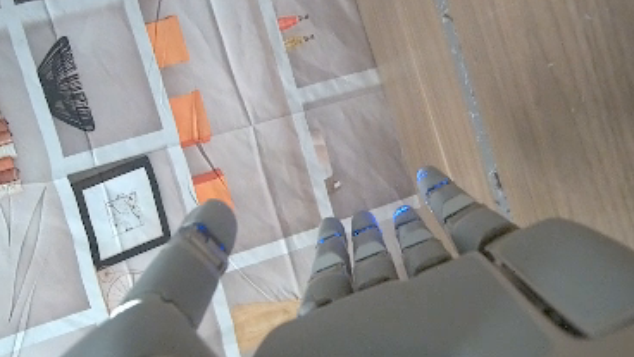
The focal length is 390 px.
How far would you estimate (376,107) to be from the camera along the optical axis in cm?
52.3

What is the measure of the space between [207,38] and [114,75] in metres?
0.12

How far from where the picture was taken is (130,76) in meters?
0.52

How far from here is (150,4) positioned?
1.727ft

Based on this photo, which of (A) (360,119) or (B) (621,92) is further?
(A) (360,119)

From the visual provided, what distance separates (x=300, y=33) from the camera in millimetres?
524

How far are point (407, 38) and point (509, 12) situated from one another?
178mm

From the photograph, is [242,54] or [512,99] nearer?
[512,99]

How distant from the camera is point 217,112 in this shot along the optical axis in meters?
0.52

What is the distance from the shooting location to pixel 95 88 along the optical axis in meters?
0.52

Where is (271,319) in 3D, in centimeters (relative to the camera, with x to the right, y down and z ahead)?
(-5.7, 17.0, 51.4)

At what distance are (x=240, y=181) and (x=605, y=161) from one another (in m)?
0.43

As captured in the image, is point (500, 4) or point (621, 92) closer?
point (621, 92)

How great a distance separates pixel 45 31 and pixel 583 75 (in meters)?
0.60

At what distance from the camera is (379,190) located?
0.52 metres

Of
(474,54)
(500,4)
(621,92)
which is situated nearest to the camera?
(621,92)

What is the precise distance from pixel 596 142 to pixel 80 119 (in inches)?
21.90

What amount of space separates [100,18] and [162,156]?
0.578 ft

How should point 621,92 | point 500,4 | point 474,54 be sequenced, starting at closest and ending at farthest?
1. point 621,92
2. point 500,4
3. point 474,54

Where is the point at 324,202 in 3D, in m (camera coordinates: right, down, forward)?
(0.013, 0.030, 0.519)

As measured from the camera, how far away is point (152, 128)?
0.52 meters

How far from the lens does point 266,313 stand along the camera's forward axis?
1.685ft

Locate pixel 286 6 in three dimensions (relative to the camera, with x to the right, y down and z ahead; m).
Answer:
(-0.036, -0.209, 0.524)
